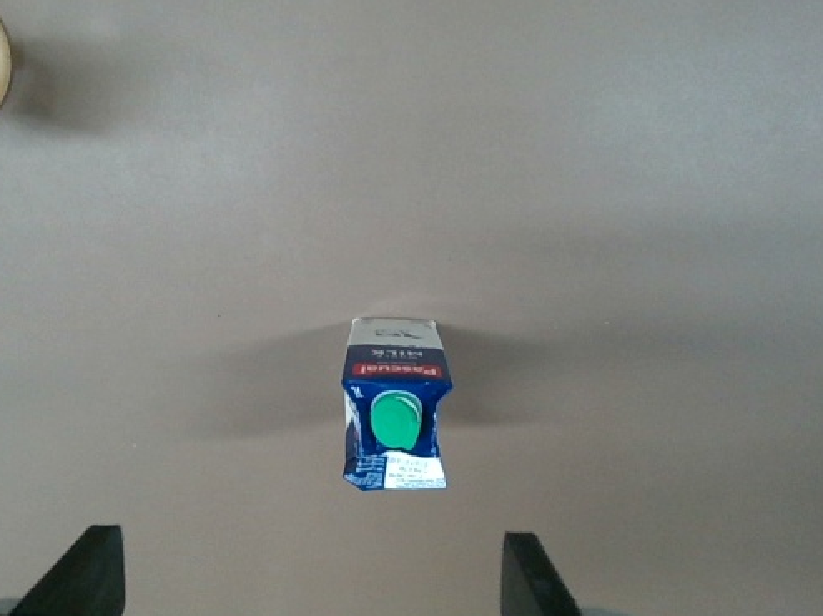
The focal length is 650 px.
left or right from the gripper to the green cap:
right
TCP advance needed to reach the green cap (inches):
9
